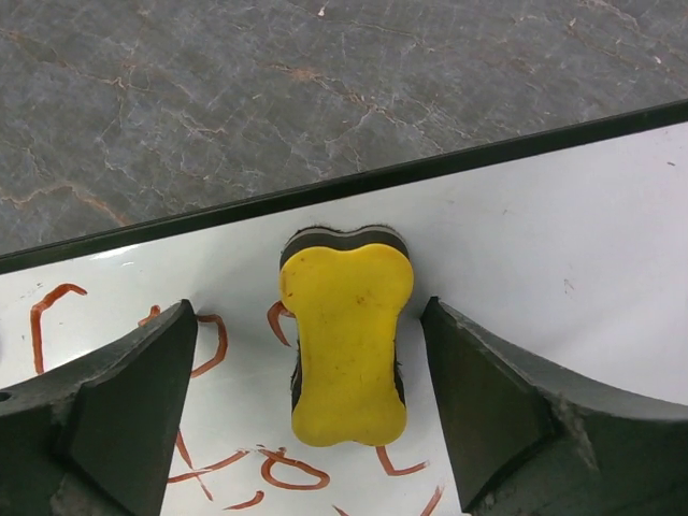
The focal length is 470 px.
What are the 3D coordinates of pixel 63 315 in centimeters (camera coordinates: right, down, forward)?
(-9.4, 1.9, 15.0)

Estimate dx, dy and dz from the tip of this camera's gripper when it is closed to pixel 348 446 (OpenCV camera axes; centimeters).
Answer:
(1.3, 5.5, 2.8)

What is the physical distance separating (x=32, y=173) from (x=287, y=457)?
31.0 cm

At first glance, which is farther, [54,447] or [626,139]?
[626,139]

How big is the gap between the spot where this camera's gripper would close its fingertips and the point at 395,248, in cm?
3.8

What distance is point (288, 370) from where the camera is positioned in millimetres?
163

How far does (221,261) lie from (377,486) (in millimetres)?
111

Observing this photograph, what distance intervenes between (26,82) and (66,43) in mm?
46

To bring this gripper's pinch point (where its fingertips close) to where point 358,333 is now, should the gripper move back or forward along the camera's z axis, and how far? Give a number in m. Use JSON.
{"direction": "back", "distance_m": 0.019}

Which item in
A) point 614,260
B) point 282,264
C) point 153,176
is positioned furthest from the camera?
point 153,176

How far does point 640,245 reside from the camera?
0.538 ft

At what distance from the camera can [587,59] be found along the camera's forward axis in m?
0.319

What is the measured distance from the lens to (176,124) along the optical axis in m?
0.341

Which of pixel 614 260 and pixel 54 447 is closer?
pixel 54 447

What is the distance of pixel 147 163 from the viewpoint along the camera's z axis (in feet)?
1.096

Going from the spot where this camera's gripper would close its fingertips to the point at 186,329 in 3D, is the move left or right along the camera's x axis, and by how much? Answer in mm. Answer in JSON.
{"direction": "left", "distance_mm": 35}

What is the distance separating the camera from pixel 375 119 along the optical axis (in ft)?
1.061

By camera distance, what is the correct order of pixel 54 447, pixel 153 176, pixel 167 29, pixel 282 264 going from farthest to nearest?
pixel 167 29 → pixel 153 176 → pixel 282 264 → pixel 54 447

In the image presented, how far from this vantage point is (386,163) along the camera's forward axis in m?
0.313

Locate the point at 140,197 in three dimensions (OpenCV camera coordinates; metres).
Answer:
(-0.148, -0.044, 0.327)

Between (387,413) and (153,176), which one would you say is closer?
(387,413)

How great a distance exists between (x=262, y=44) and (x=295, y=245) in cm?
27.6

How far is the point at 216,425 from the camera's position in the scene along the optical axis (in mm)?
170

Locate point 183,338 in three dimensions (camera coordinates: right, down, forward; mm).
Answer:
(-47, 23, 132)

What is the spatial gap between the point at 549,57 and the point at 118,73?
1.057 ft

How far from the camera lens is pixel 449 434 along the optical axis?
124mm

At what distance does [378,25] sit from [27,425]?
1.157 feet
